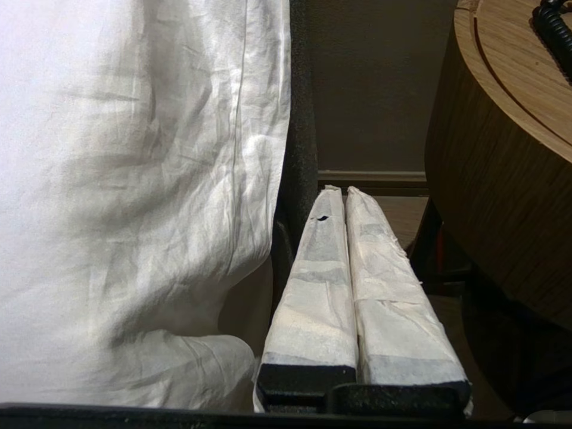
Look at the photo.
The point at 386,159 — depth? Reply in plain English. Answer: From the lens, the point at 386,159 is about 36 in away.
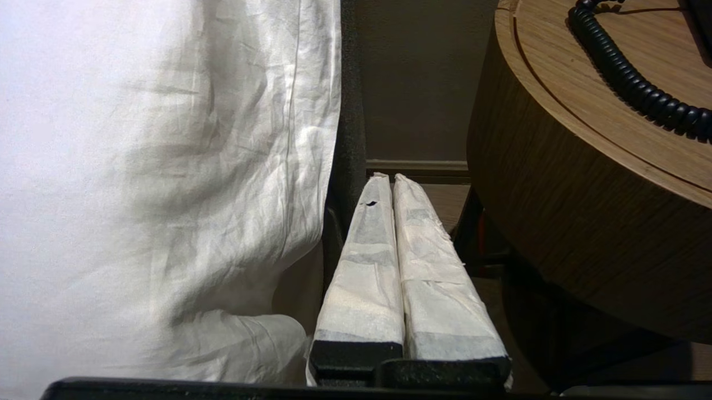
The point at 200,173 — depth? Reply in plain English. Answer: From the lens, the point at 200,173 is about 8 in away.
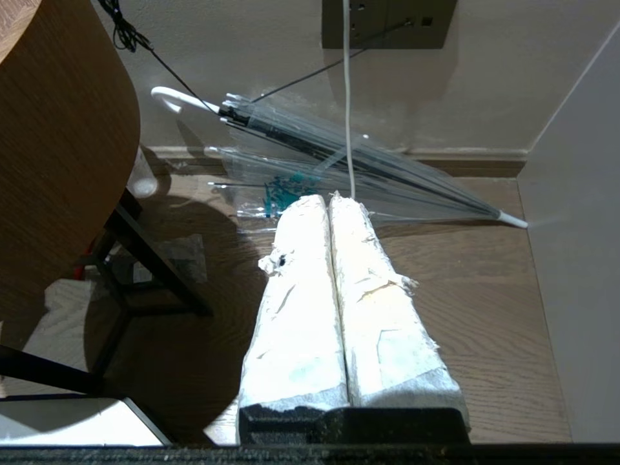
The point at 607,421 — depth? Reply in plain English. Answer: From the lens, the point at 607,421 is about 23 in away.
